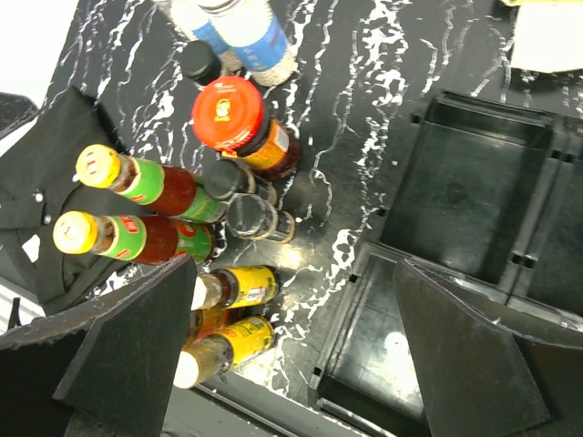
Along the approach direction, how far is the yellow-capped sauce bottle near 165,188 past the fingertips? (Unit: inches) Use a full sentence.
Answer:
Along the tool axis, the yellow-capped sauce bottle near 165,188 sits beyond the tool tip by 6.1 inches.
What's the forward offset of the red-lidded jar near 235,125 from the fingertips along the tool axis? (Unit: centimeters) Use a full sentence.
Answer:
Ignoring sideways offset, the red-lidded jar near 235,125 is ahead of the fingertips along the gripper's axis by 17.7 centimeters.
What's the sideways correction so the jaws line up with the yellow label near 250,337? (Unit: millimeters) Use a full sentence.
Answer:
The left/right displacement of the yellow label near 250,337 relative to the tool tip is 43 millimeters left.
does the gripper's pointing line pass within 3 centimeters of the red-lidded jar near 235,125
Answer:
no
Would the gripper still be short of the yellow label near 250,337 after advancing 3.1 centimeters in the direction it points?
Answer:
yes
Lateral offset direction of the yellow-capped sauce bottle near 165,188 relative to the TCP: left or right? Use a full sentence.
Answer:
Relative to the end effector, the yellow-capped sauce bottle near 165,188 falls on the left.
